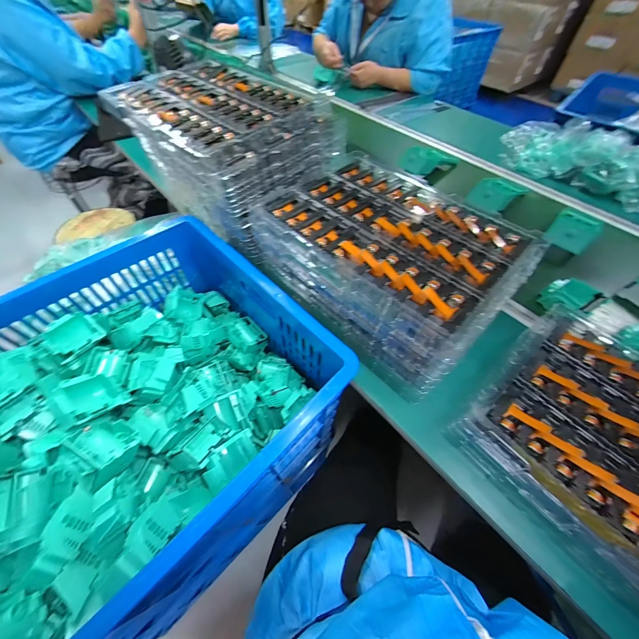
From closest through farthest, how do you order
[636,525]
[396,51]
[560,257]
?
[636,525] → [560,257] → [396,51]

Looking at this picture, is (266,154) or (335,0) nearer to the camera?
(266,154)

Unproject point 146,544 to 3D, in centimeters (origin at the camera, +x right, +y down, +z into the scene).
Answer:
(-18.2, 23.7, 29.8)

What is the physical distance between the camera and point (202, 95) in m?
0.558

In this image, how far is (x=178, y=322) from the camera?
0.630m

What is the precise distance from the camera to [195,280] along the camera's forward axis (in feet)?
2.386

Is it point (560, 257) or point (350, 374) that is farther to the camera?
point (560, 257)

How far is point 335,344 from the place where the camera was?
422 mm

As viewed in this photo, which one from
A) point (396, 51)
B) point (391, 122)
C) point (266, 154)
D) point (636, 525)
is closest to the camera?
point (636, 525)

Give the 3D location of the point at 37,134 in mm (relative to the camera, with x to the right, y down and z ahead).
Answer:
(-1162, -759, 1166)

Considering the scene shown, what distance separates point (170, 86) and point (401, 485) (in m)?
1.335

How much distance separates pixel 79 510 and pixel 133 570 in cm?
10.5

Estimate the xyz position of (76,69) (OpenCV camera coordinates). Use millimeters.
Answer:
(-912, -939, 1065)

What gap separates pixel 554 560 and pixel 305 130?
28.34 inches

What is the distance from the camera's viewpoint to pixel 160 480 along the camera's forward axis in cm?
42.2

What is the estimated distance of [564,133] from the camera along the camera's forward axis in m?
0.889

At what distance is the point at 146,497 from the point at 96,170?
1531 millimetres

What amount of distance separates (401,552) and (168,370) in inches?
18.49

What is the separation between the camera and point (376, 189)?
0.507 meters

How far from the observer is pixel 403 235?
16.70 inches

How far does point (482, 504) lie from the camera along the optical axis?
358mm

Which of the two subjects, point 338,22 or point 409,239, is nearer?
point 409,239

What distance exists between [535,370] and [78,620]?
610mm
